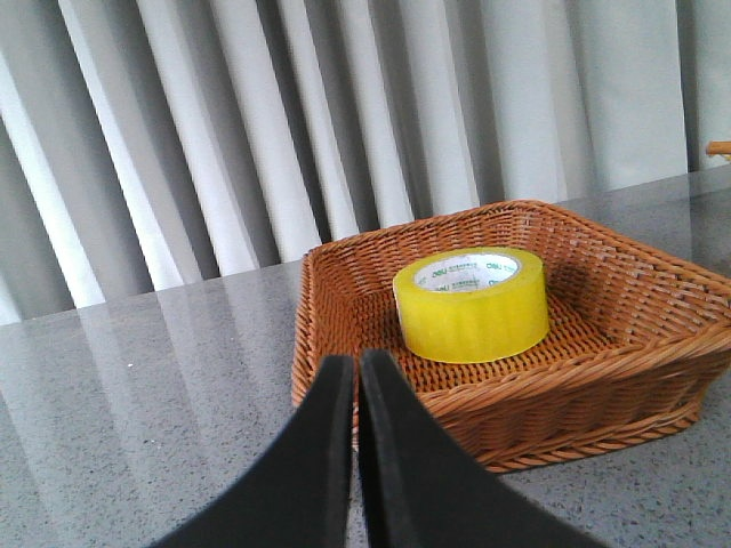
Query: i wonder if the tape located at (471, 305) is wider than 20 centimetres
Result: no
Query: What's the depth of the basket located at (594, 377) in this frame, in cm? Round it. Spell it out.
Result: twenty-six centimetres
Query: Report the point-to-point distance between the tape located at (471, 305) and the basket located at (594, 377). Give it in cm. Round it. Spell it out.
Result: thirteen centimetres
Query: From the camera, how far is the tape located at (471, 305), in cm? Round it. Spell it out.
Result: thirty-eight centimetres
